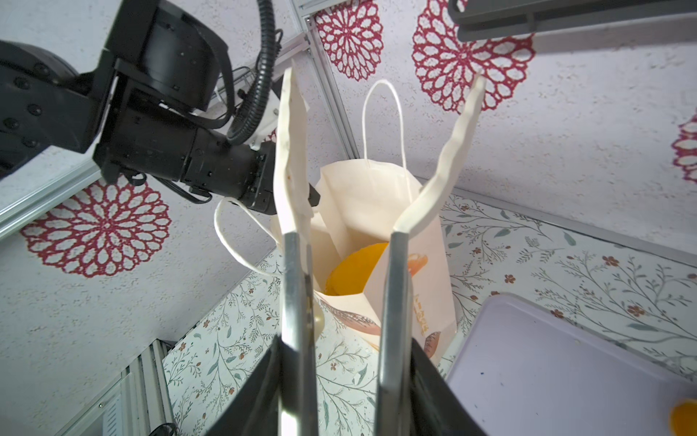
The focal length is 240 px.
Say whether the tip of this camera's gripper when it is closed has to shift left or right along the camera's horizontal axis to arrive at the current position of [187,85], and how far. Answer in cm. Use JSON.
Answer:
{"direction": "left", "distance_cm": 12.4}

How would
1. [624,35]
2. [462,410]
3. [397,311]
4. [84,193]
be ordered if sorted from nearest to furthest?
[462,410] → [397,311] → [624,35] → [84,193]

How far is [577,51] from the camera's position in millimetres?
332

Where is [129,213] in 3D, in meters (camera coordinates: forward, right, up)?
(0.504, -0.448, -0.002)

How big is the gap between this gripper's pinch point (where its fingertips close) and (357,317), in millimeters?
150

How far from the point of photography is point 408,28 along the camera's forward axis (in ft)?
1.54

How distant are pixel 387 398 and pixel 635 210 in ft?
1.87

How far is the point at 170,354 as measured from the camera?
1.852ft

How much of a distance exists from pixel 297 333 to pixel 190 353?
63.5 centimetres

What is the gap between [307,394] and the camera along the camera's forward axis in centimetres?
7.2

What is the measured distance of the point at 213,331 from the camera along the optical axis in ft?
1.86

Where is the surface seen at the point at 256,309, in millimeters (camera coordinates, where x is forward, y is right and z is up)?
(567, -209, -211)

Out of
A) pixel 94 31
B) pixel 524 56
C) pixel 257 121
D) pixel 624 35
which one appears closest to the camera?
pixel 257 121

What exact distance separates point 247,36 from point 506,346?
2.440 ft

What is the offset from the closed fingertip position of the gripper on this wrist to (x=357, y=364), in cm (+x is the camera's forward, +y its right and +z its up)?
(32.2, 2.0, -19.2)

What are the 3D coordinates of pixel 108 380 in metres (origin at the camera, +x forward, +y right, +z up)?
(0.568, -0.554, -0.368)

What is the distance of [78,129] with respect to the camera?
0.534 ft

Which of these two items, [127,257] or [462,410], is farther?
[127,257]

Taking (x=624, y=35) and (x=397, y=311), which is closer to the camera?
(x=397, y=311)

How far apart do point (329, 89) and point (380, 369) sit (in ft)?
2.43

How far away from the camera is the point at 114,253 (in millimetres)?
507

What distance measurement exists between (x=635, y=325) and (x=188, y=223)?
32.25 inches

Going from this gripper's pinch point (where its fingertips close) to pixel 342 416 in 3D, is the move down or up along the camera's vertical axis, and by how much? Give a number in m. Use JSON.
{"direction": "down", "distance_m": 0.243}

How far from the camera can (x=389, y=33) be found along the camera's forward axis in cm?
49.8

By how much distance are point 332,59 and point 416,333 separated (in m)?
0.64

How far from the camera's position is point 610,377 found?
0.30 meters

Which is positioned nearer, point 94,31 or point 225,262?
point 94,31
